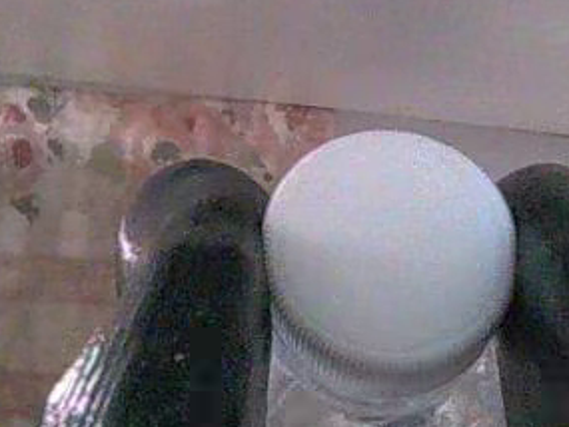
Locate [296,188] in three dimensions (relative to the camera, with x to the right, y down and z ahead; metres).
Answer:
(0.001, -0.003, 0.090)

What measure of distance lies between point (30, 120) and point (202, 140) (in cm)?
14.2

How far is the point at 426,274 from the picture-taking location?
0.277ft

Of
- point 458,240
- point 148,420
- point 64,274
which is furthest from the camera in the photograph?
point 64,274

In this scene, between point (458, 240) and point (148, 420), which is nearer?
point (148, 420)

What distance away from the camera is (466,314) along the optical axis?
0.083m

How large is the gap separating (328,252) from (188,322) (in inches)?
0.89

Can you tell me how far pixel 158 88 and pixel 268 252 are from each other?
57.3cm

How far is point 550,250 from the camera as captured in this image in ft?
0.255

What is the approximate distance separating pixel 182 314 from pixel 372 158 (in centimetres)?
3.3

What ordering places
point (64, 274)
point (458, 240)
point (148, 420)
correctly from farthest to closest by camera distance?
point (64, 274) → point (458, 240) → point (148, 420)

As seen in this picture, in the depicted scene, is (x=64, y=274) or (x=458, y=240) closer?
(x=458, y=240)

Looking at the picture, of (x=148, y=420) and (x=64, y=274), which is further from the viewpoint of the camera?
(x=64, y=274)

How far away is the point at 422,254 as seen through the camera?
8.5 centimetres

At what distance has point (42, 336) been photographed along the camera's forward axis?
0.680 meters

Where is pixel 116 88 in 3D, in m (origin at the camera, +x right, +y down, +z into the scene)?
(-0.134, -0.101, 0.656)

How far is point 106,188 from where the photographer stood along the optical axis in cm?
66.5

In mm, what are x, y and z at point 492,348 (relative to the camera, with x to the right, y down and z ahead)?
(24, 16, 95)

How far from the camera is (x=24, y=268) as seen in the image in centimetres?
67.7

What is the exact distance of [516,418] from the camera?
0.275 ft

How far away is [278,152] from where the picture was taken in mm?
651

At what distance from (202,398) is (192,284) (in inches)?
0.48

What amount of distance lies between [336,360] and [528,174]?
33 mm
